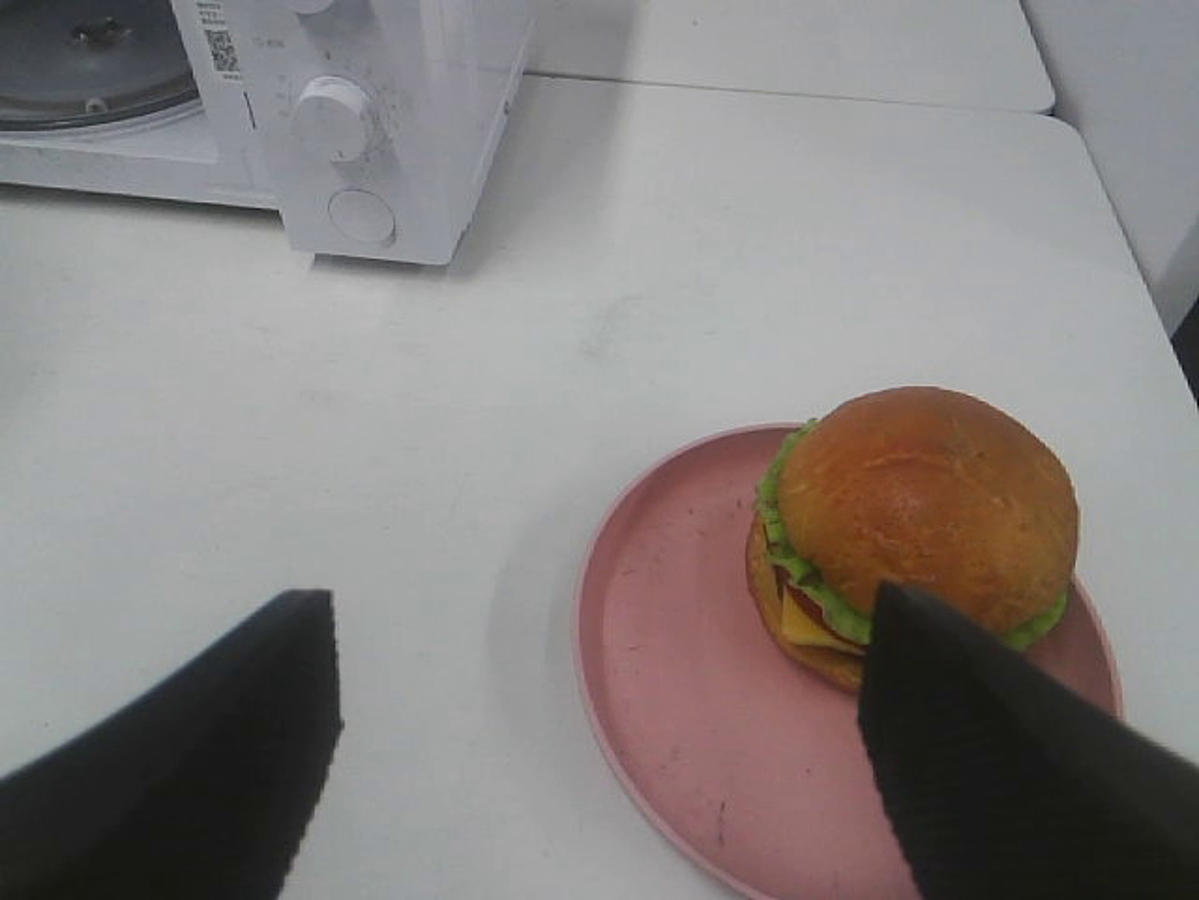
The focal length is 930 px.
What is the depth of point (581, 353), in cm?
50.8
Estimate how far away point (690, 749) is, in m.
0.359
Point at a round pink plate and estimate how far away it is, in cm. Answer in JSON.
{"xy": [694, 657], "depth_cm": 38.4}
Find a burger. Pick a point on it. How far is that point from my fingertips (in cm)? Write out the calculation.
Where the fingertips would meet: at (600, 656), depth ≈ 12.0 cm
Burger: at (920, 516), depth ≈ 31.6 cm
Ahead = object depth - fingertip depth = 31.6 - 12.0 = 19.6 cm
Right of the fingertips ≈ 10.8 cm
Down from the fingertips ≈ 0.3 cm
Distance = √(ahead² + right² + down²) = √(19.6² + 10.8² + 0.3²) = 22.4 cm
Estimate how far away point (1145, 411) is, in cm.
49.1
